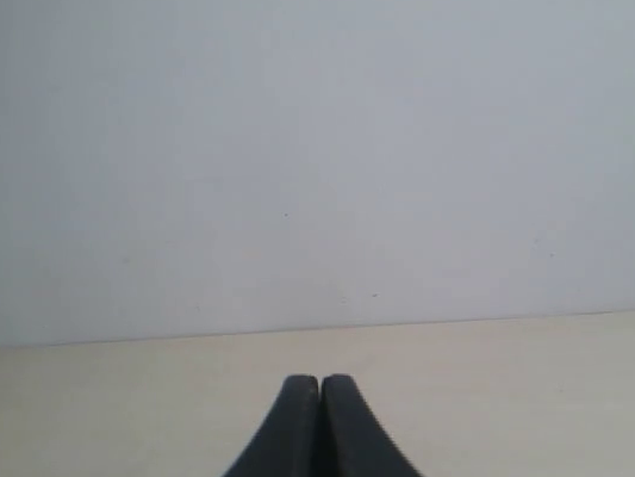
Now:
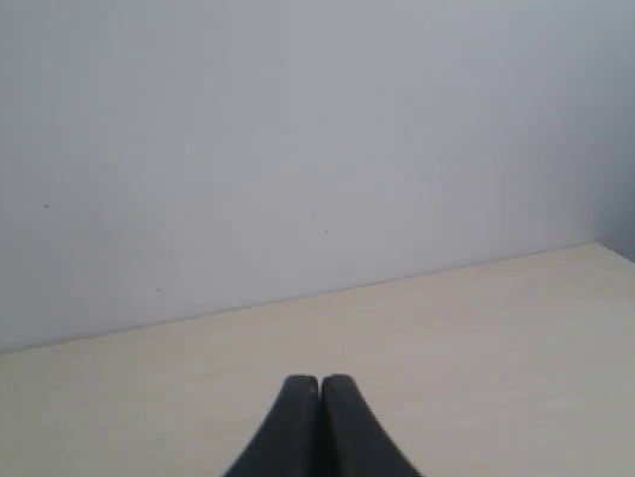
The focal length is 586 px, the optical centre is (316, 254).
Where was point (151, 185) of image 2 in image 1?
[377, 205]
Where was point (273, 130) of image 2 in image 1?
[503, 158]
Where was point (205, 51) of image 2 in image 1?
[443, 83]
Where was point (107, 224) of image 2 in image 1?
[335, 236]
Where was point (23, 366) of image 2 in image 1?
[257, 351]
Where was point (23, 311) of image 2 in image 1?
[259, 302]
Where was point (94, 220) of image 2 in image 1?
[324, 232]
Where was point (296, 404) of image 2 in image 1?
on the gripper
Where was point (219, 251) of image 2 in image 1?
[434, 268]
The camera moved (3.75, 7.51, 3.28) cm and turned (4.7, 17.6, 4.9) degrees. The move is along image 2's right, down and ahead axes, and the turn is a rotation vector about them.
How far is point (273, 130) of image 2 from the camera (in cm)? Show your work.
In image 1: (503, 158)
Lens distortion: small
Corrected for the turn = (503, 158) rotated by (-4.7, -17.6, -4.9) degrees = (310, 203)
Parallax in y = 203 - 130 = 73 px
Pixels from centre = 203 - 254 = -51 px
Depth = (focal length × move down - pixels from centre × move ahead) / parallax = (586 × 7.51 - (-51) × 3.28) / 73 = (4400.86 - (-167.28)) / 73 = 4568.14 / 73 = 62.6 cm
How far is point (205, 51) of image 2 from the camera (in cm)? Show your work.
In image 1: (443, 83)
Lens distortion: small
Corrected for the turn = (443, 83) rotated by (-4.7, -17.6, -4.9) degrees = (248, 134)
Parallax in y = 134 - 51 = 83 px
Pixels from centre = 134 - 254 = -120 px
Depth = (focal length × move down - pixels from centre × move ahead) / parallax = (586 × 7.51 - (-120) × 3.28) / 83 = (4400.86 - (-393.6)) / 83 = 4794.46 / 83 = 57.8 cm
